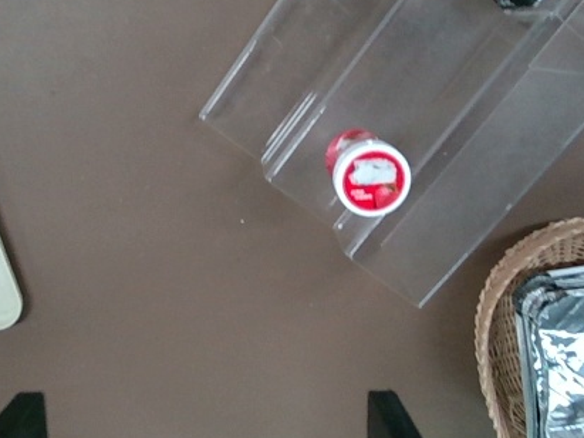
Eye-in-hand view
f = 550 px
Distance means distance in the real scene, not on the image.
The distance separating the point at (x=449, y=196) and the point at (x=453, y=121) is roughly 78 mm.
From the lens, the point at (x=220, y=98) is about 546 mm away.
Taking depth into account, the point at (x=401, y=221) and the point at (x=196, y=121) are 239 mm apart.
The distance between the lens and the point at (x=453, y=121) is 564 mm.
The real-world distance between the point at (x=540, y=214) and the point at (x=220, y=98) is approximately 357 mm.
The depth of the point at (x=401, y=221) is 594 mm.
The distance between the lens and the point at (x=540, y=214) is 601 mm.
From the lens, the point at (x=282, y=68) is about 541 mm away.
